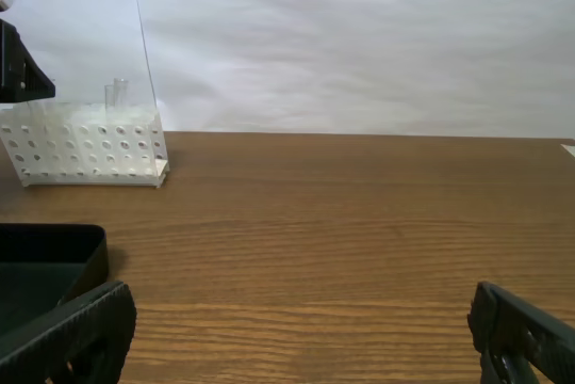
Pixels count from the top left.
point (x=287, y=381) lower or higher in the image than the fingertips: lower
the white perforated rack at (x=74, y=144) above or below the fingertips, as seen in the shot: above
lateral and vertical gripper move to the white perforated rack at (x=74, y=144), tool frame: left 28.7 centimeters, down 7.4 centimeters
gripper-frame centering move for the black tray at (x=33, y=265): left 26.1 centimeters, down 14.3 centimeters
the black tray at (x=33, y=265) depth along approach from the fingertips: 18.3 centimeters
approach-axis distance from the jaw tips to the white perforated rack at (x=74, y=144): 32.9 centimeters
